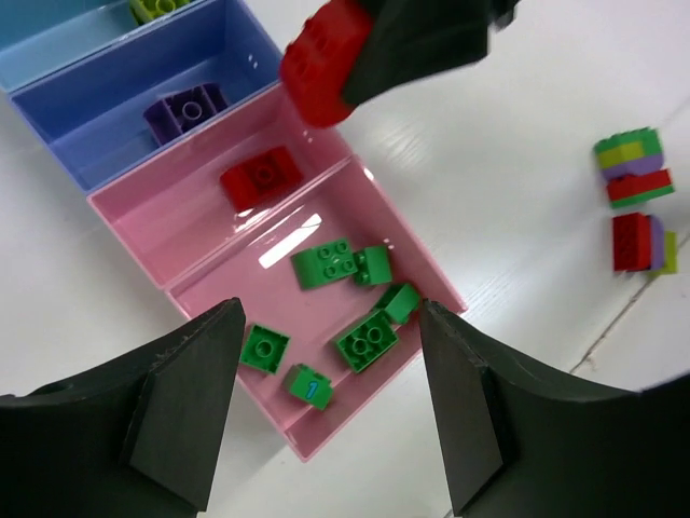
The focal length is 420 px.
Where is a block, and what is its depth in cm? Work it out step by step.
Location: (370, 337)
Opposite edges: (344, 357), (389, 323)
Size in pixels = sqrt((389 - 344)**2 + (357 - 323)**2) = 56 px
Actual size ~ 4.8 cm
Distance = focal length * actual size / size in pixels = 420 * 4.8 / 56 = 36.0 cm
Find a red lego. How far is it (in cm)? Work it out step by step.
Location: (266, 175)
Opposite edges: (228, 193), (294, 163)
Size in pixels = sqrt((294 - 228)**2 + (193 - 163)**2) = 72 px
Actual size ~ 6.0 cm
Distance = focal length * actual size / size in pixels = 420 * 6.0 / 72 = 35.0 cm
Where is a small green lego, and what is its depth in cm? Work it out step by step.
Location: (303, 382)
Opposite edges: (301, 400), (316, 373)
Size in pixels = sqrt((316 - 301)**2 + (400 - 373)**2) = 31 px
Actual size ~ 2.3 cm
Distance = focal length * actual size / size in pixels = 420 * 2.3 / 31 = 31.2 cm
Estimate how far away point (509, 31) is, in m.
0.47
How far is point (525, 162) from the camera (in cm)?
45.5
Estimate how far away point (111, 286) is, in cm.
32.3
